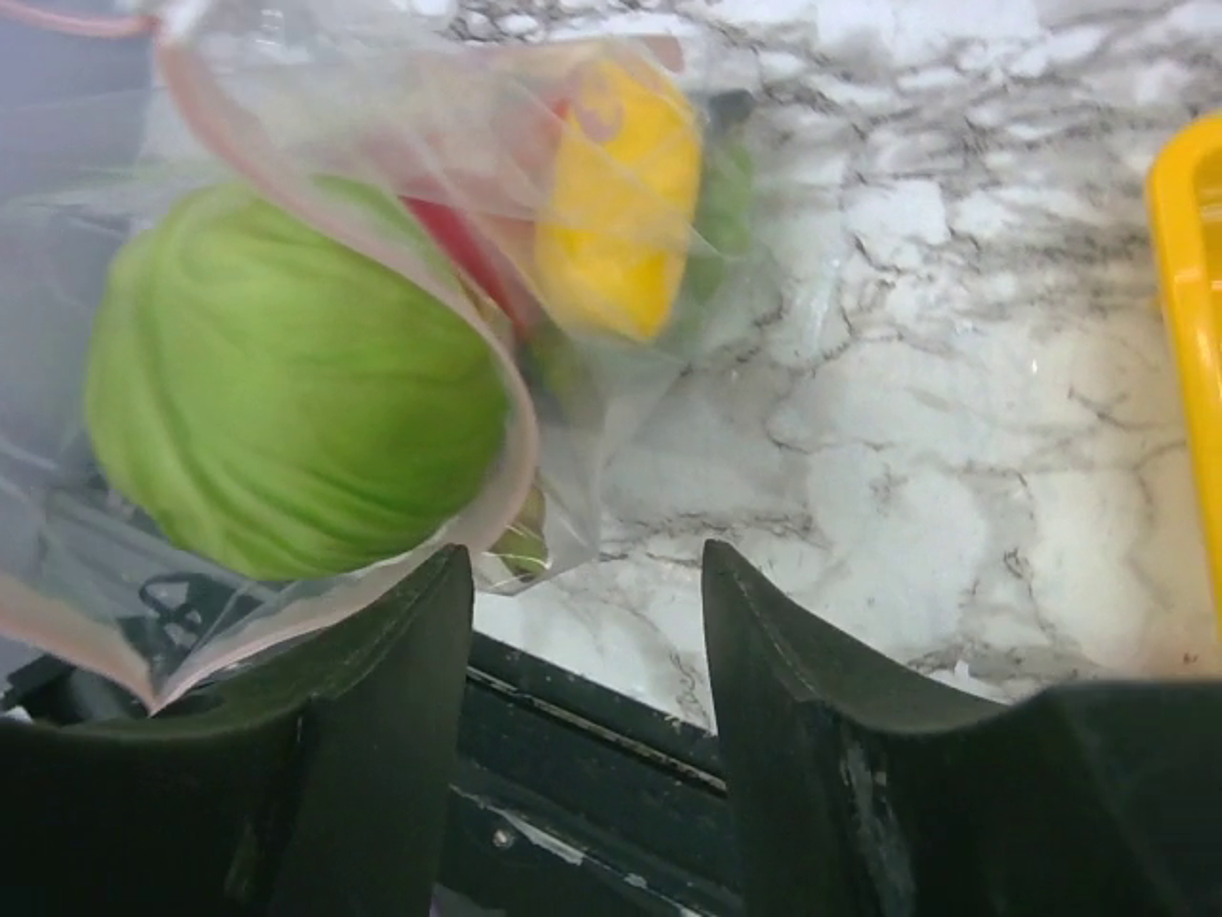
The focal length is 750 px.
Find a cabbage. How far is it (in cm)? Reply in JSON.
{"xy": [291, 405], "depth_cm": 15.2}
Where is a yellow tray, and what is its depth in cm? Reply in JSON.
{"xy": [1186, 176], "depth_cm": 23.5}
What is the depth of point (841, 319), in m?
0.34
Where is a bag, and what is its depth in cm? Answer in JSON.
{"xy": [396, 272], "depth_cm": 15.4}
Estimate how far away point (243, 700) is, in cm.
7.7
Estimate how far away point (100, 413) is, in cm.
16.3
